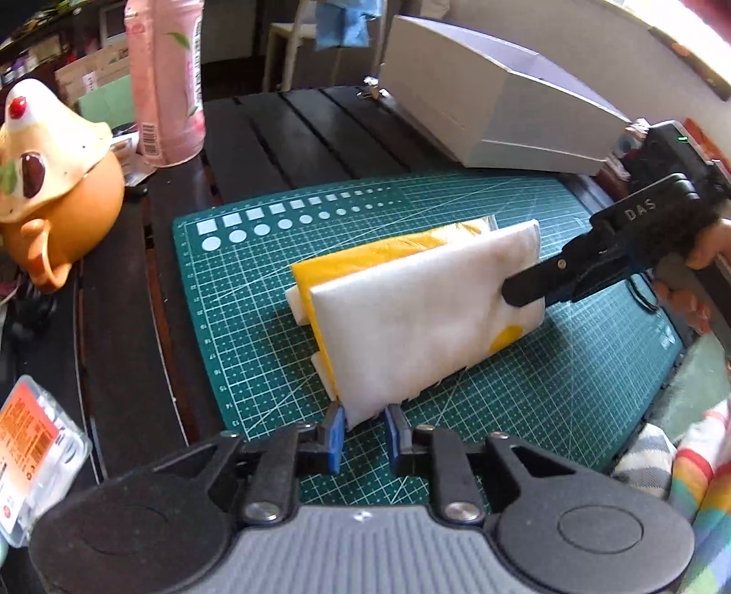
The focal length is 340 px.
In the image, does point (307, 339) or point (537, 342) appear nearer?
point (307, 339)

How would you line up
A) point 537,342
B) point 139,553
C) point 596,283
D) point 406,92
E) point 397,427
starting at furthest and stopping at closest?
1. point 406,92
2. point 537,342
3. point 596,283
4. point 397,427
5. point 139,553

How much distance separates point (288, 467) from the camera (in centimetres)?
7.7

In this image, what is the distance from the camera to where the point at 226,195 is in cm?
24.2

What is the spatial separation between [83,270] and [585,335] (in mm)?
393

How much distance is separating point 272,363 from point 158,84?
0.238 metres

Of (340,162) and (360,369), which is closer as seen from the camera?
(360,369)

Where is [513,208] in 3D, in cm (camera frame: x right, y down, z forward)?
(15.3, -12.4, 30.4)

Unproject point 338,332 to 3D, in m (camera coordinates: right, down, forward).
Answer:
(-0.010, 0.001, 0.138)

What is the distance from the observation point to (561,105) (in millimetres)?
253

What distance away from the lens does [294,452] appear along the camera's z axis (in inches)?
3.41

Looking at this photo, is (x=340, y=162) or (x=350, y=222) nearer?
(x=350, y=222)

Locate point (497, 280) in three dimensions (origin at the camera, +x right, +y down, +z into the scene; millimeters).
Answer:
(77, -29, 183)

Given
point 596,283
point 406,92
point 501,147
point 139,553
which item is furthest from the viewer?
point 406,92

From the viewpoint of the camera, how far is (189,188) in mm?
238

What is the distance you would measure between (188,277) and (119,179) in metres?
0.104

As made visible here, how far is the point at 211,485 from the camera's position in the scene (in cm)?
6.4

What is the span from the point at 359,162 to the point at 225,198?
132 mm

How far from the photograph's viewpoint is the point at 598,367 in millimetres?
225

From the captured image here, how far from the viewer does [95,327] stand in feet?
0.541

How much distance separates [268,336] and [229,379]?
3.3cm

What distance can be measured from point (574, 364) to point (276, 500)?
0.239m

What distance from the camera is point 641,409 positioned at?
0.214 meters
